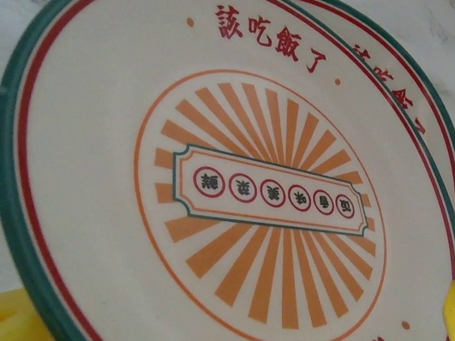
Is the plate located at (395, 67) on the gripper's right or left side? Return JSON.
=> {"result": "right"}
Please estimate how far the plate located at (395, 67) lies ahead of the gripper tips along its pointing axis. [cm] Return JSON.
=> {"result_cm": 15.0}
